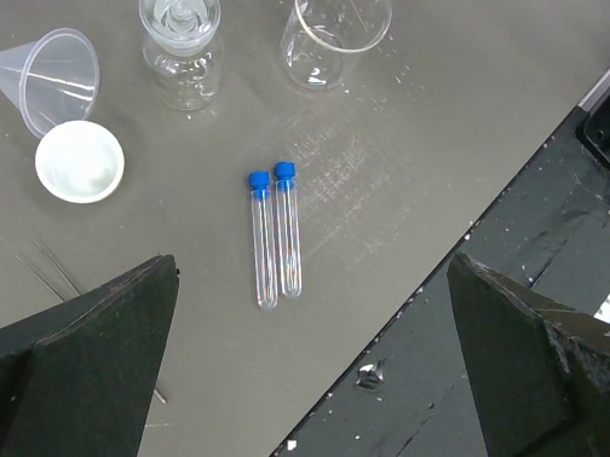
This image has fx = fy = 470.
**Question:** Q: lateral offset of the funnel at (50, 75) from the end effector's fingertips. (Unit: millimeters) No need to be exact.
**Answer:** left: 149 mm

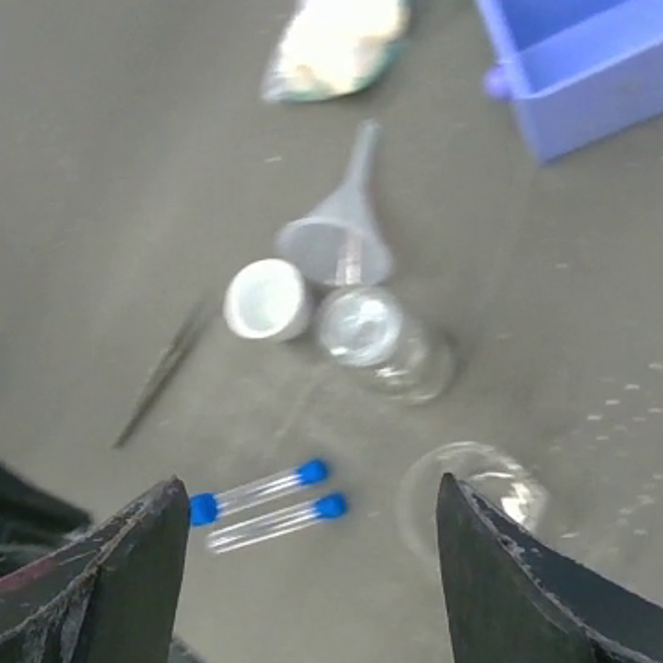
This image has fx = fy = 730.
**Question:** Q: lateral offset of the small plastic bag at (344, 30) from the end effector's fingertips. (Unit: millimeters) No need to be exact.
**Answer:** right: 13 mm

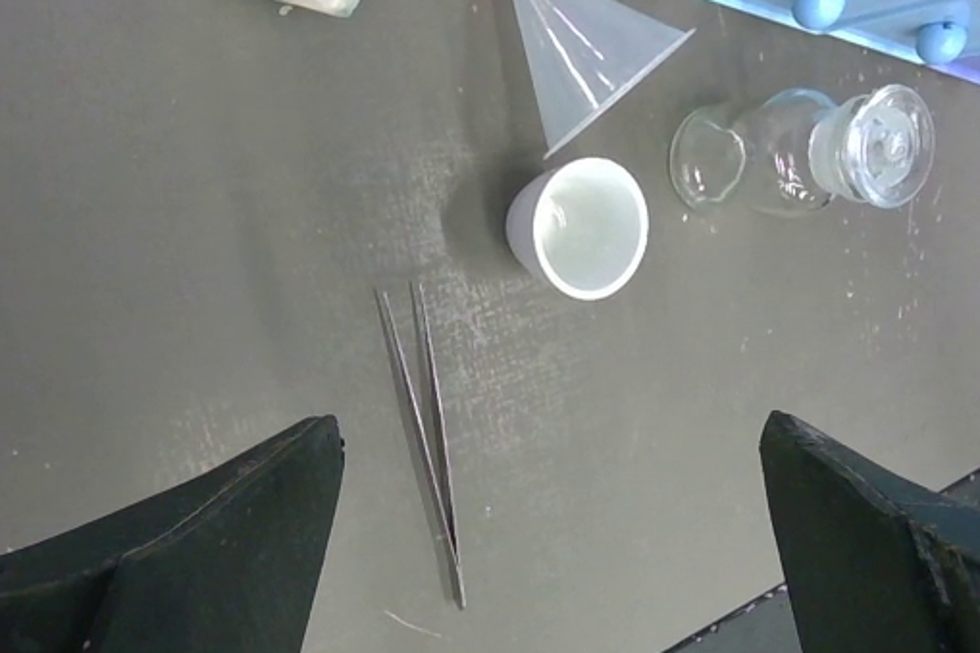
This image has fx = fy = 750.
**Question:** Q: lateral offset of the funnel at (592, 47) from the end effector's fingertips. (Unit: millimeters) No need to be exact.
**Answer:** right: 13 mm

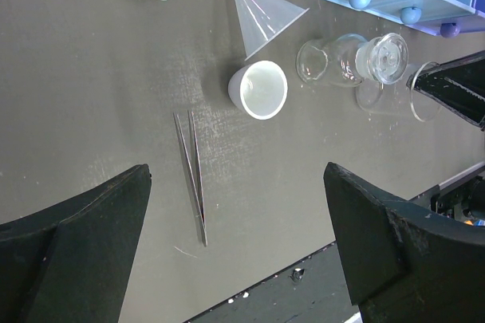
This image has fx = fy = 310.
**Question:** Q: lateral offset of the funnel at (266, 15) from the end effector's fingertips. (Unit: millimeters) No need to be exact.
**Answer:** right: 22 mm

